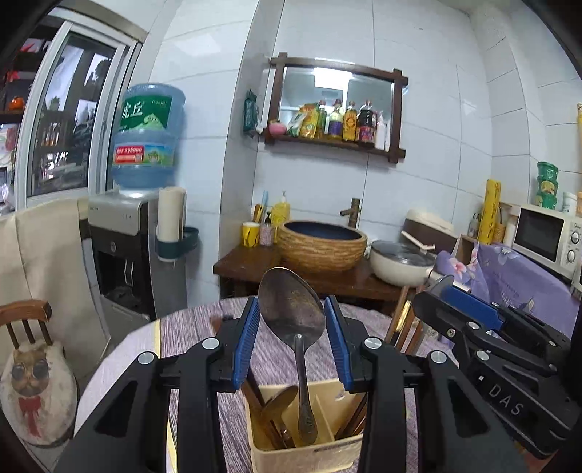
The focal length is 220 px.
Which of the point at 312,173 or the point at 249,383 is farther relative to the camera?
the point at 312,173

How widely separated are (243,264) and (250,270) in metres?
0.056

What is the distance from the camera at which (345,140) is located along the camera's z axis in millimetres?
983

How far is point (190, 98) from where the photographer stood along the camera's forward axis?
69.9 centimetres

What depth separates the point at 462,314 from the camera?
3.66 inches

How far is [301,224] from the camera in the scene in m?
1.063

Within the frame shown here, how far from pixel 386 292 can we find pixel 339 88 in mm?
1045

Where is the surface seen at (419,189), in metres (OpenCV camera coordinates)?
(0.709, -0.304, 1.067)

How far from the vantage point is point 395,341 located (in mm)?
195

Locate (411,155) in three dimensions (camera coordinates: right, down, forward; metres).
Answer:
(0.655, -0.488, 1.024)

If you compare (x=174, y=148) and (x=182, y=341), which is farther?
(x=174, y=148)

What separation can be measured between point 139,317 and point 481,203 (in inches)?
73.87

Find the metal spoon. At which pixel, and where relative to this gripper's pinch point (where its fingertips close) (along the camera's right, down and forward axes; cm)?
(293, 312), offset (0.1, 0.1, -1.6)

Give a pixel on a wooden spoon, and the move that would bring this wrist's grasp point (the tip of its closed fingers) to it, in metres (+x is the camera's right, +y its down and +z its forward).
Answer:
(278, 404), offset (-0.011, 0.097, 0.019)

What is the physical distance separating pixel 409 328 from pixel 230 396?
0.939 ft

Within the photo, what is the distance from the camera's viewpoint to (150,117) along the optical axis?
53.3cm

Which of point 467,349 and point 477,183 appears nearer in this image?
point 467,349

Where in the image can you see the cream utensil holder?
(301,456)

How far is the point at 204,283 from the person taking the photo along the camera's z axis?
902 millimetres

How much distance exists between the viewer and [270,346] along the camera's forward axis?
0.428m
